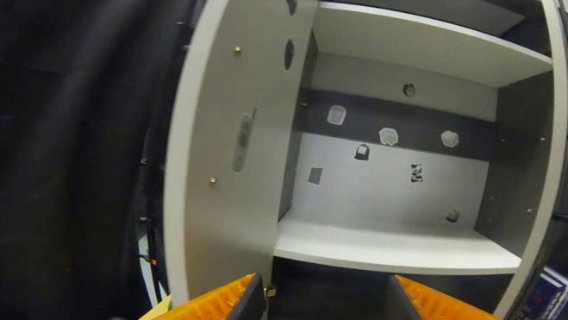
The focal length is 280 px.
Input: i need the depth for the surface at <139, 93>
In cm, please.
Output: It's about 59.1 cm away.
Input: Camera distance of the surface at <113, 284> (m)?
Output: Close to 0.571 m.
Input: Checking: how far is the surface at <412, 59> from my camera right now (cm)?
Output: The surface at <412, 59> sits about 52.4 cm away.
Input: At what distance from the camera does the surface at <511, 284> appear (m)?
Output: The camera is 0.307 m from the surface at <511, 284>.
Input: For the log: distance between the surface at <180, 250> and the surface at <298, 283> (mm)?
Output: Best guess: 490 mm.
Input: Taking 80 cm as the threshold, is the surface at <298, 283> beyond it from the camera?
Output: nope
